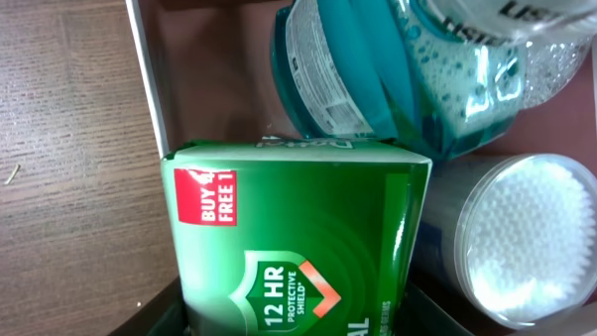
- pixel x=497, y=288-to-pixel x=51, y=40 depth gap (centimetres): 2.4
- line length the green box at x=294, y=246 to pixel x=430, y=243 (centimetres): 10.9
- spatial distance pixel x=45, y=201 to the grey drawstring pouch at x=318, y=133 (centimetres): Can't see any grey drawstring pouch
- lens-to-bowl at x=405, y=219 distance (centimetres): Not visible
- tub pixel: x=532, y=236
